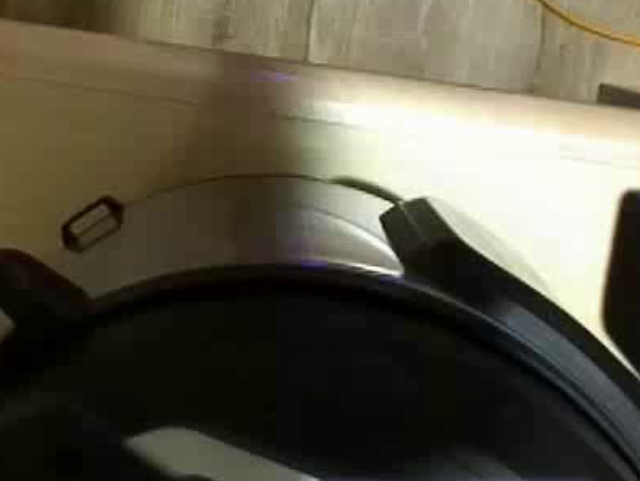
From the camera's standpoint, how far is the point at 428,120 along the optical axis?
59.3cm

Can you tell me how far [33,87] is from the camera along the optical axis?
57.9cm

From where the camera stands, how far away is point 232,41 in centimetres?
142.1

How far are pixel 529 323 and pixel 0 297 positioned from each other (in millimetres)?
165

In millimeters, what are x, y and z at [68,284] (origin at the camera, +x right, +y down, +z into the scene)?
(-81, 15, 380)

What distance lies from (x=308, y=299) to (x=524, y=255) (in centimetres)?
26.6

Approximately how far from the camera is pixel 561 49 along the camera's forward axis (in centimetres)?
145.0

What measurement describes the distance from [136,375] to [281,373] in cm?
4.2

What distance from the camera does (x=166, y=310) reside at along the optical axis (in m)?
0.36

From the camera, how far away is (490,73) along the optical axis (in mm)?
1450

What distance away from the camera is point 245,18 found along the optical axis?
141.9 centimetres

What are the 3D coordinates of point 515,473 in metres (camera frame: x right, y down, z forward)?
(0.051, 0.063, 0.350)

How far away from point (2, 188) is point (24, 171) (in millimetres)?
15

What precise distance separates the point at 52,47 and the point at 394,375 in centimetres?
30.7

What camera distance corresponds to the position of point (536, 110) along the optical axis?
602mm

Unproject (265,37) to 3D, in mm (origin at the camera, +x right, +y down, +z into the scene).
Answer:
(-66, -243, 1424)

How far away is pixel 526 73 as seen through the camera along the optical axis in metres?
1.45

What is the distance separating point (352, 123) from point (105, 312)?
25.0 centimetres
